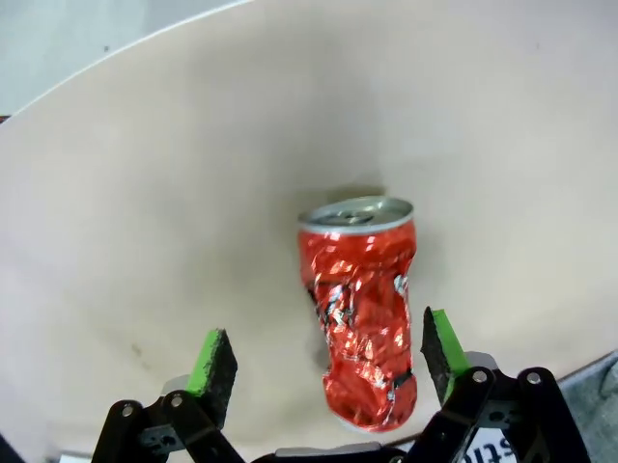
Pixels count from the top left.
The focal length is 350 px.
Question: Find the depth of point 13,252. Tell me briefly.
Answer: The z-distance from the camera to point 13,252 is 0.187 m.

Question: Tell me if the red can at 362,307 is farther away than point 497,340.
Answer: No.

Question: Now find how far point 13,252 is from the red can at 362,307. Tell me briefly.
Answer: The 3D distance between the red can at 362,307 and point 13,252 comes to 0.240 m.

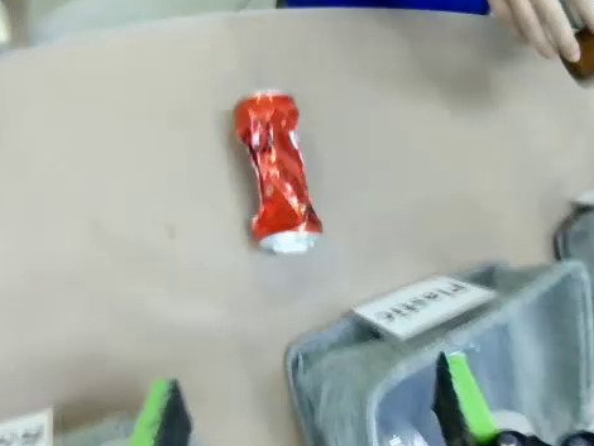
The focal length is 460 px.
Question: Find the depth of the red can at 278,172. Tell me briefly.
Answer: The z-distance from the camera to the red can at 278,172 is 0.360 m.

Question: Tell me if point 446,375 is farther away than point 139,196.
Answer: No.

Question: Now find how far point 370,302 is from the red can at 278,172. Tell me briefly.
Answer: The 3D distance between the red can at 278,172 and point 370,302 comes to 0.147 m.

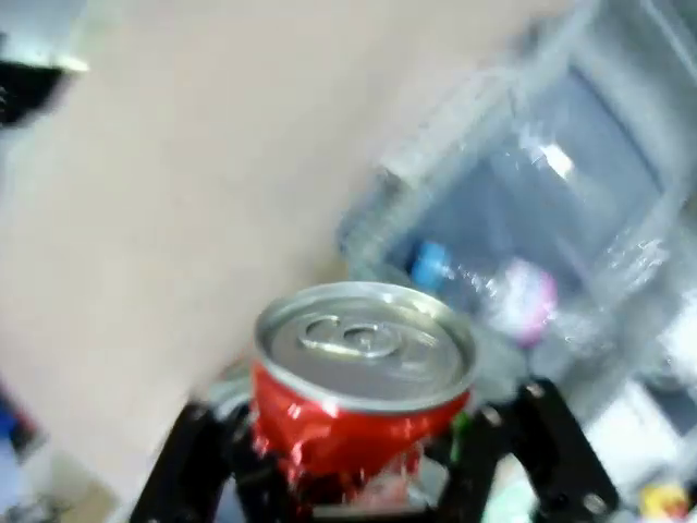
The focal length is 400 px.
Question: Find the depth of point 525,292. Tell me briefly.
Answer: The z-distance from the camera to point 525,292 is 0.257 m.

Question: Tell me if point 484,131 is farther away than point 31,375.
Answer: No.

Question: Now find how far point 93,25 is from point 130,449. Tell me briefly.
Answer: The 3D distance between point 130,449 and point 93,25 comes to 0.467 m.

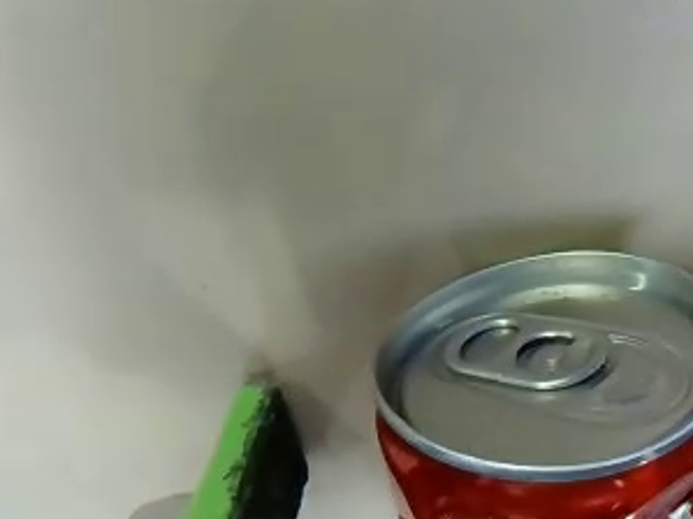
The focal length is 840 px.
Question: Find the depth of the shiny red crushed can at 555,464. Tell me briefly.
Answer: The z-distance from the camera to the shiny red crushed can at 555,464 is 0.103 m.

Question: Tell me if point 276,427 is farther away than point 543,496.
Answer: Yes.

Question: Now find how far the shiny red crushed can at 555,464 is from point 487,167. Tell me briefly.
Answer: The 3D distance between point 487,167 and the shiny red crushed can at 555,464 comes to 0.049 m.

